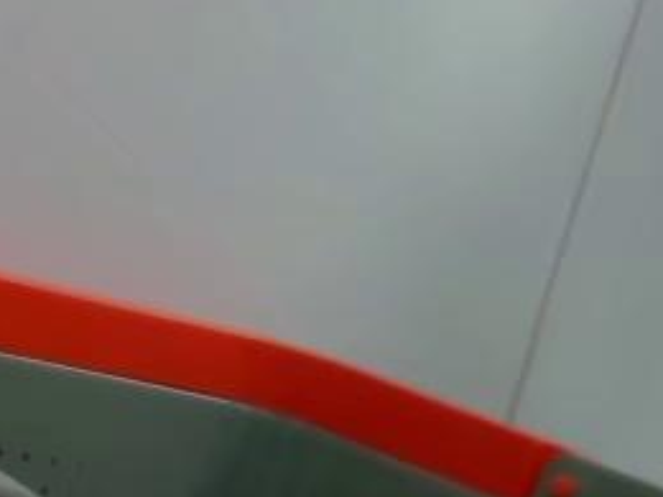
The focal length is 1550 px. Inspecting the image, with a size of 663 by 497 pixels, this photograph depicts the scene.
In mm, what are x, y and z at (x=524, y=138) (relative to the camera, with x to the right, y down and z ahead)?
(82, -47, 665)

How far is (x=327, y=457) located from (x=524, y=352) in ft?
0.625

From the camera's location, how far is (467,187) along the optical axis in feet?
2.116

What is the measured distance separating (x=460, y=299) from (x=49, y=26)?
0.789ft

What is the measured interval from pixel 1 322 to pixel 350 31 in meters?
0.181

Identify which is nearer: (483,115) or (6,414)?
(6,414)

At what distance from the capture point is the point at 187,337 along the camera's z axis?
522 mm

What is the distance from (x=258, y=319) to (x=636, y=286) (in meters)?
0.252

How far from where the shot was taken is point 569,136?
27.04 inches

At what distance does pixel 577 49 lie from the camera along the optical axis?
677mm

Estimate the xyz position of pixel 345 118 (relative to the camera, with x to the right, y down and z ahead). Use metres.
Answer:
(0.005, -0.049, 0.585)

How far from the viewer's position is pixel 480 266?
2.172 ft

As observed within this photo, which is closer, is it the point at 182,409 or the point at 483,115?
the point at 182,409

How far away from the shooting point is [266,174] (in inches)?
22.15

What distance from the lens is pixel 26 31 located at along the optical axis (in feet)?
1.575

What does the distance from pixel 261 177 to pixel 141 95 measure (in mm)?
64

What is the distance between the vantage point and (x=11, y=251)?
0.492 metres

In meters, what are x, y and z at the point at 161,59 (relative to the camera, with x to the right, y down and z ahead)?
(-0.056, -0.063, 0.518)

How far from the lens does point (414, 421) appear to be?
0.518m
